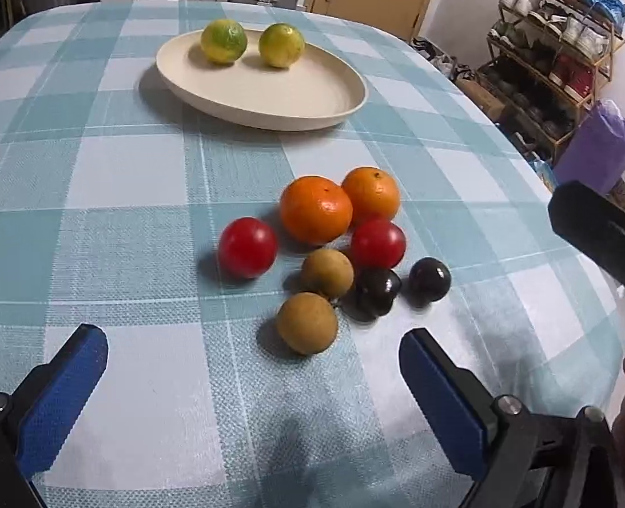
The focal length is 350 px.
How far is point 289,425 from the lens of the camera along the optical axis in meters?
0.161

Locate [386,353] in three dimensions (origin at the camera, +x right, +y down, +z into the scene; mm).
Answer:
(46, 59, 204)

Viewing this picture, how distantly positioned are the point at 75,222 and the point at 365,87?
308 mm

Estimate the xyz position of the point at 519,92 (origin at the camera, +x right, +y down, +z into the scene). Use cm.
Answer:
(124.8, -88.2, 163.2)

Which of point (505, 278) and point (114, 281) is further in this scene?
point (505, 278)

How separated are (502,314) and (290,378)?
18.4cm

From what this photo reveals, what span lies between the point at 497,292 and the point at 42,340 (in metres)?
0.323

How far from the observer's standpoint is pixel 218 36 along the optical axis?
320mm

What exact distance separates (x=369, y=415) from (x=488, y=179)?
0.322 metres

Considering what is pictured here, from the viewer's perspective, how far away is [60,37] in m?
0.334

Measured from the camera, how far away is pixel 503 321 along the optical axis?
250 millimetres

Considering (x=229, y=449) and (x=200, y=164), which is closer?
(x=229, y=449)

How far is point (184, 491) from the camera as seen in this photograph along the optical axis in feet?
0.412

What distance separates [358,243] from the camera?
0.720ft

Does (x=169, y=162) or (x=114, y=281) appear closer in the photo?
(x=114, y=281)

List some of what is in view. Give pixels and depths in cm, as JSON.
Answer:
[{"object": "checked cloth", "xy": [34, 189], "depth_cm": 19.0}, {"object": "brown fruit", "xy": [307, 323], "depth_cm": 16.8}, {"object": "plate", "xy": [280, 97], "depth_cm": 34.2}]

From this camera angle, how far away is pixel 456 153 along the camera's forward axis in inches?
15.43

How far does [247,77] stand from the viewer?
0.351m
